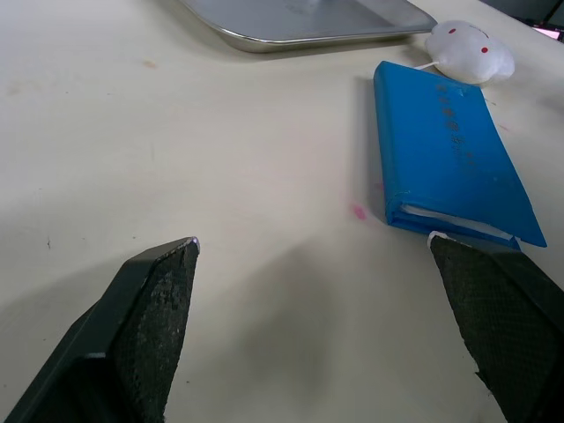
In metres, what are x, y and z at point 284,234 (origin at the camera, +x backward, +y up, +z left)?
(-0.168, -0.012, -0.001)

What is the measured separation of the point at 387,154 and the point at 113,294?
172 millimetres

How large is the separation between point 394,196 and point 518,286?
0.113 meters

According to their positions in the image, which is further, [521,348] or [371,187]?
[371,187]

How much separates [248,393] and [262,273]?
0.048 m

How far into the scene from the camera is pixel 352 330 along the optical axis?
141 mm

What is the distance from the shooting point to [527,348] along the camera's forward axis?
0.063 meters

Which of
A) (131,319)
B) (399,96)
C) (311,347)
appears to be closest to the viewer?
(131,319)

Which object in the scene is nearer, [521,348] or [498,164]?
[521,348]

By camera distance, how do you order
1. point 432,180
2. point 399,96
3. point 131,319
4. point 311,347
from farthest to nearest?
point 399,96
point 432,180
point 311,347
point 131,319

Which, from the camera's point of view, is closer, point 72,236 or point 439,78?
point 72,236

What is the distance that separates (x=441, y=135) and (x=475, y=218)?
0.070 metres

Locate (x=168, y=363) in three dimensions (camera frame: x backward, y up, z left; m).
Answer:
(-0.076, -0.034, 0.025)

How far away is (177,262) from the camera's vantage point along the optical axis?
8.5 cm

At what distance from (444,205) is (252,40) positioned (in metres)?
0.167

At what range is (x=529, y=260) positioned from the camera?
0.073 metres

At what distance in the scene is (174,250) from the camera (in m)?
0.085

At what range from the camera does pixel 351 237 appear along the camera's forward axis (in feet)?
0.586

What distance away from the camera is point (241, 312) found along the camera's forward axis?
0.136m

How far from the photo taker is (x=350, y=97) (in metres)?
0.272

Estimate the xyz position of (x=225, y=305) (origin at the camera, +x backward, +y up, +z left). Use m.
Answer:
(-0.136, -0.037, 0.023)

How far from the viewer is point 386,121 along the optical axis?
22.0 centimetres

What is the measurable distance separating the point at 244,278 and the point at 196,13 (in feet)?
0.657
